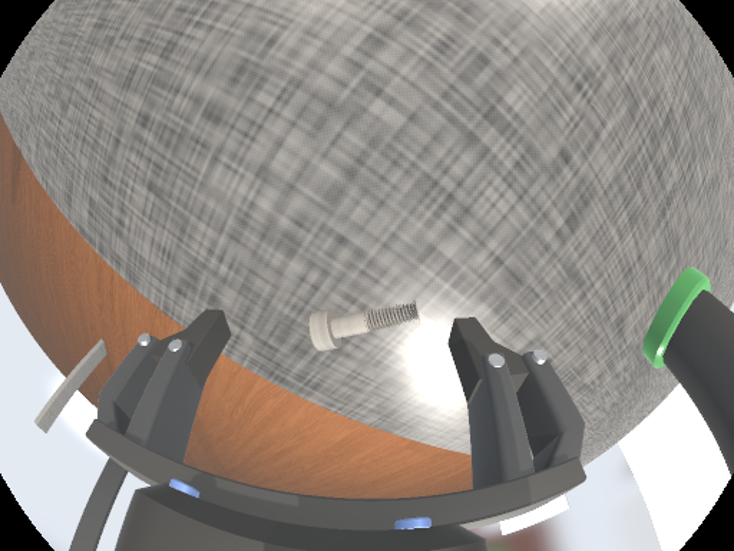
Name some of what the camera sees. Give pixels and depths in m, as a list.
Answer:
- bolt (357,323): 0.091 m

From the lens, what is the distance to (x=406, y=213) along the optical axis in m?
0.084

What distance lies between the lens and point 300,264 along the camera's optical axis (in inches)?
3.66

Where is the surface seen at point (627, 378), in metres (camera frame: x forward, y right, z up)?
(0.136, 0.237, -0.093)

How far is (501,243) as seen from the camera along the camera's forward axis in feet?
0.286

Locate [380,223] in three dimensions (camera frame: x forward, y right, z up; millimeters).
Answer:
(85, 5, 17)

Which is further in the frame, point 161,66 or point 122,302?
point 122,302

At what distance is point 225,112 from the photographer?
6.7 cm

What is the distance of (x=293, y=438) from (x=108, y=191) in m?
1.592

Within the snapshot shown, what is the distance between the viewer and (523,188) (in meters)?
0.077

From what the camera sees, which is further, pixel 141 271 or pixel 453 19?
pixel 141 271

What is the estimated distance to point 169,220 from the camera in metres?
0.085

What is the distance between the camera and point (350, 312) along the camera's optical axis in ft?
0.334

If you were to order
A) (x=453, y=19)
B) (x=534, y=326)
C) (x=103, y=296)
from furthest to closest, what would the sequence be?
(x=103, y=296)
(x=534, y=326)
(x=453, y=19)

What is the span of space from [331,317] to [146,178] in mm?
100

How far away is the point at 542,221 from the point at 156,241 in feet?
0.531

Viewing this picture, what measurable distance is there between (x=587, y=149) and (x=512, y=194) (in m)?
0.042

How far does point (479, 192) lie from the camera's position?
0.079 m
